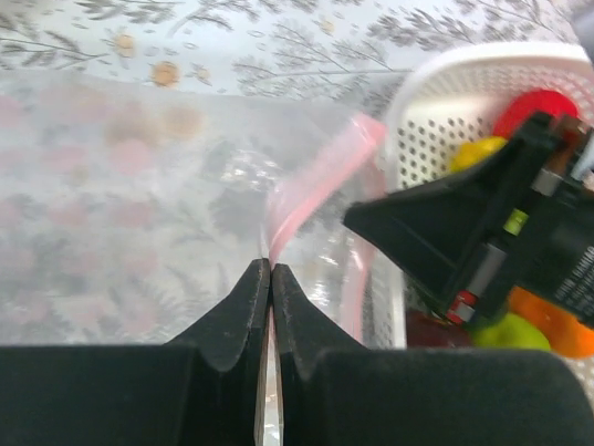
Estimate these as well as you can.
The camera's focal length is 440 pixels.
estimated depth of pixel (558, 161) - 18.5 centimeters.
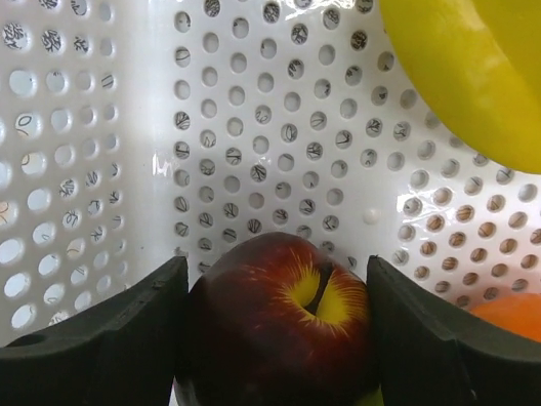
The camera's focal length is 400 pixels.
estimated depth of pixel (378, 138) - 15.4 centimeters.
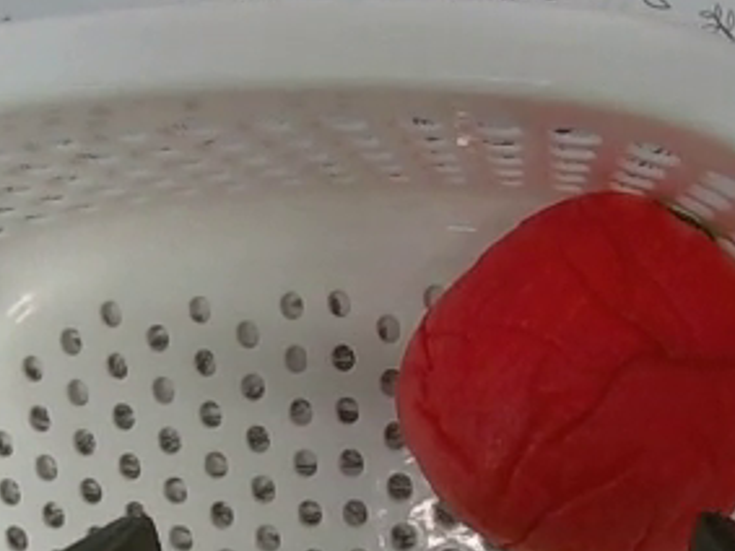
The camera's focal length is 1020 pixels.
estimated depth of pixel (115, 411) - 23.9 centimeters.
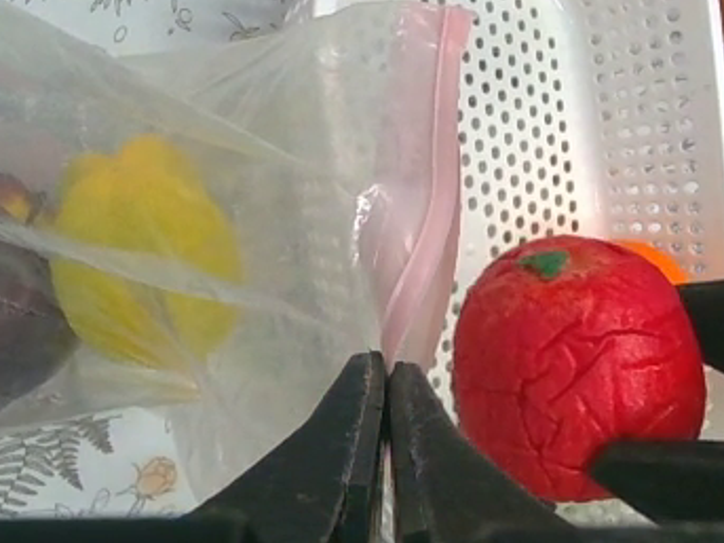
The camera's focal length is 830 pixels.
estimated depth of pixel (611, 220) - 49.5 centimeters.
